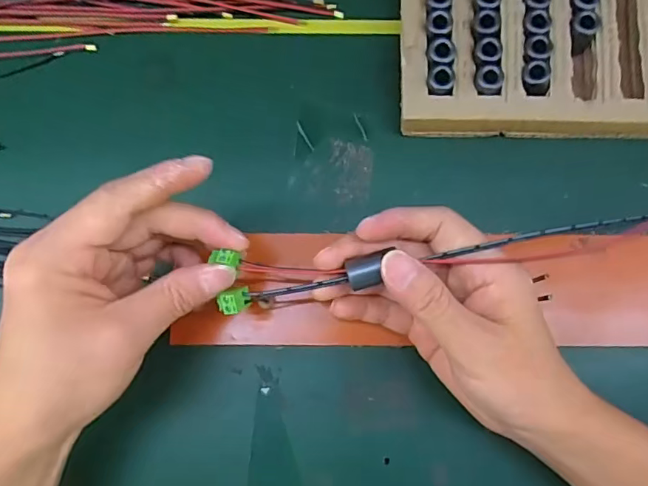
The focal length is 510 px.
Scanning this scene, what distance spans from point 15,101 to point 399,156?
26.5 centimetres

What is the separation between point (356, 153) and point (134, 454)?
244mm

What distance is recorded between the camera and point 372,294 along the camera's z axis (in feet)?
0.94

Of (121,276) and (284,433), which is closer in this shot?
(121,276)

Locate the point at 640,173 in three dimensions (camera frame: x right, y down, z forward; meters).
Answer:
(0.220, -0.049, 0.345)

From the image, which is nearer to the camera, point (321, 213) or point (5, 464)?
point (5, 464)

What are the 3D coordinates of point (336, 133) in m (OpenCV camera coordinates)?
(0.009, -0.075, 0.353)

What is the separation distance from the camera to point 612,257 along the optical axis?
12.40 inches

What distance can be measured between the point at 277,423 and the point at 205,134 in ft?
0.66

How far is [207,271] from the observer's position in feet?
0.87

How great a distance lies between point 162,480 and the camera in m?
0.32

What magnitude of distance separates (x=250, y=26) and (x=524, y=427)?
314 millimetres

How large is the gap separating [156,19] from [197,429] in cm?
28.0

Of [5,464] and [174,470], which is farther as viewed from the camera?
[174,470]

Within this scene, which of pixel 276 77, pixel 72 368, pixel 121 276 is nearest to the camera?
pixel 72 368

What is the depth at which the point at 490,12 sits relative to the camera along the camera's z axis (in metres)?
0.33

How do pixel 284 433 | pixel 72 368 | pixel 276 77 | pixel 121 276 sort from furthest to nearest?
pixel 276 77 > pixel 284 433 > pixel 121 276 > pixel 72 368

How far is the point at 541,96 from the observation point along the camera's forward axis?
323 millimetres

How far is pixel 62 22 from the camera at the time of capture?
370 mm

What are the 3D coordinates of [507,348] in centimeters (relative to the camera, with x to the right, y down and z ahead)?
(9.0, 5.2, 24.2)

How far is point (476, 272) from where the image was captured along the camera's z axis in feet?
0.83

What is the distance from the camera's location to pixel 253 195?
13.76 inches

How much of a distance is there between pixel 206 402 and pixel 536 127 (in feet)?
0.91
